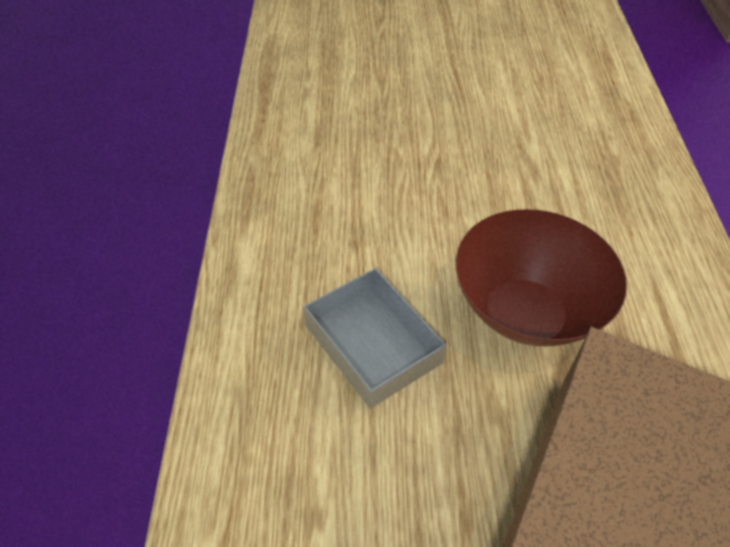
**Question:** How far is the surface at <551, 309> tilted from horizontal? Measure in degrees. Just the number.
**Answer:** 0

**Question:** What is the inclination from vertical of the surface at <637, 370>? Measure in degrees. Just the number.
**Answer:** 90

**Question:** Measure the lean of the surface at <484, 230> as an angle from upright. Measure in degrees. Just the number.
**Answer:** 21

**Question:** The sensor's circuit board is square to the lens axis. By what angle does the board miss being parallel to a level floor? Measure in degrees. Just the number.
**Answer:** 39

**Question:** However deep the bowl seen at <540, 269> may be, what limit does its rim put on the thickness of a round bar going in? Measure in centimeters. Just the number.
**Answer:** 15

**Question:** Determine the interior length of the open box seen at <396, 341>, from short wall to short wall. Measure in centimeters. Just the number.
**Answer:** 10

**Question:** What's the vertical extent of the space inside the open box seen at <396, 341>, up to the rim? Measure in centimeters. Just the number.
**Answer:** 3

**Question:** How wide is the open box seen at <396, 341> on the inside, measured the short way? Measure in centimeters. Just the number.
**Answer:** 8

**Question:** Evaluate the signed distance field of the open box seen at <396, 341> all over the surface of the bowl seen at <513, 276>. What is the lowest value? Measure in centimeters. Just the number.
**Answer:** 4

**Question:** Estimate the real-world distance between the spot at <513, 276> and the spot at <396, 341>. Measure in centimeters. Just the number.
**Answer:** 14

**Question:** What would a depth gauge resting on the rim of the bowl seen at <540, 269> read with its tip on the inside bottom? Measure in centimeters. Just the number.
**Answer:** 6

